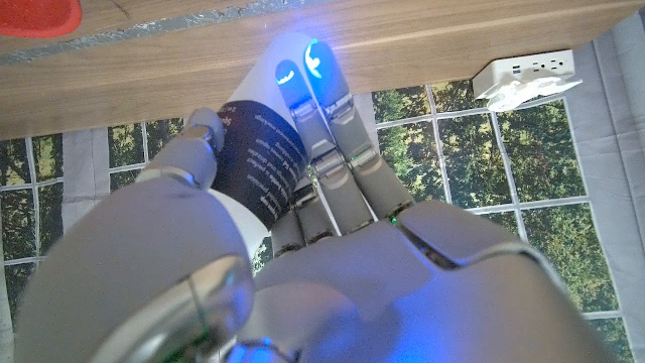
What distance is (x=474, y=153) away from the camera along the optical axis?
0.484 meters

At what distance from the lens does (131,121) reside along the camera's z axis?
0.583m

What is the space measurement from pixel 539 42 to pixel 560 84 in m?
0.083

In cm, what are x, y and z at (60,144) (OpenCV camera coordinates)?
(-72.2, -10.8, 63.5)

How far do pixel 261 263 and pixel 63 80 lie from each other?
483 mm

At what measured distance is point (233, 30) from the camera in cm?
31.4

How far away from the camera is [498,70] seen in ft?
1.417

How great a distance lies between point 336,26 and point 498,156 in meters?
0.418

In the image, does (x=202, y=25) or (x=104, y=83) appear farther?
(x=104, y=83)

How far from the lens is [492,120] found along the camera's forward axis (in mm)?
491

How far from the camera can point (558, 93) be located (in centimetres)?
47.5

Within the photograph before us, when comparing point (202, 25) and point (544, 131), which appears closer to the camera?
point (202, 25)

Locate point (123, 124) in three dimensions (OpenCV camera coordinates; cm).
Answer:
(-51.4, -15.1, 59.8)

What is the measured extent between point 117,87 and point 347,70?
438 millimetres

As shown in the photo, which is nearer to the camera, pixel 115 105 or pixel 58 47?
pixel 58 47

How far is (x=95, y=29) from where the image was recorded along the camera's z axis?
0.298 m

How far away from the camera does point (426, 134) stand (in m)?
0.498
